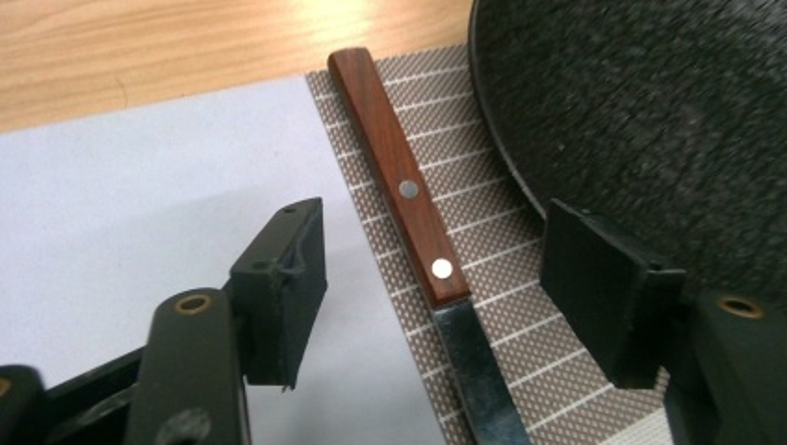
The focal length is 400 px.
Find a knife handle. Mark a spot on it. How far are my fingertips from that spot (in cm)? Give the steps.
Where the fingertips would meet: pixel (429, 229), depth ≈ 11.2 cm
Knife handle: pixel (351, 63), depth ≈ 14.5 cm
Forward = object depth − fingertip depth = 14.5 − 11.2 = 3.3 cm
Right of the fingertips ≈ -2.5 cm
Down from the fingertips ≈ -5.9 cm
Distance = √(forward² + right² + down²) = √(3.3² + (-2.5)² + (-5.9)²) = 7.2 cm
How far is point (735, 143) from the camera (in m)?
0.163
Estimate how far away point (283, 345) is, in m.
0.070
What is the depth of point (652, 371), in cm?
7.3
